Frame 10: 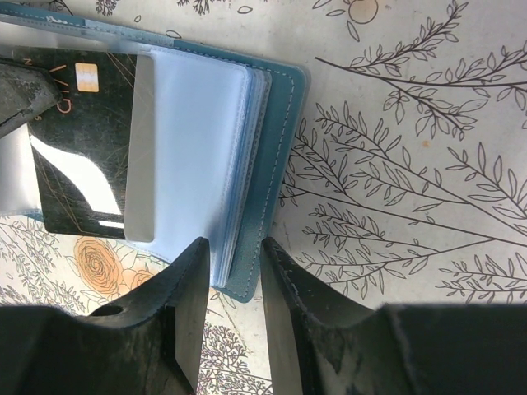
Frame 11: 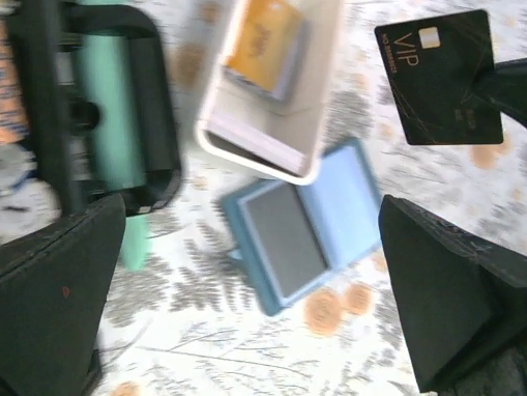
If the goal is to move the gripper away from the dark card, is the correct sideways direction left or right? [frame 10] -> right
